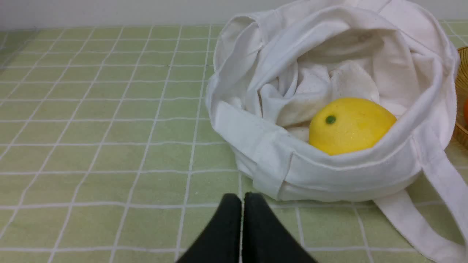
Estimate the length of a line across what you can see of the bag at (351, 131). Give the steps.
Actual size ≈ 16.8 cm
Endpoints: (215, 131), (452, 131)
Apparent size = 452 - 215 = 237 px
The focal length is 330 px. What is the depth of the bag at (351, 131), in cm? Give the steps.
Distance from the camera = focal length * actual size / apparent size = 330 * 16.8 / 237 = 23.4 cm
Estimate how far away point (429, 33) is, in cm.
26.2
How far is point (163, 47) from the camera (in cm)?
50.4
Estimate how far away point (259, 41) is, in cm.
29.5
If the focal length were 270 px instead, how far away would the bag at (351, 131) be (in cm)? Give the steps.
Distance from the camera = focal length * actual size / apparent size = 270 * 16.8 / 237 = 19.1 cm
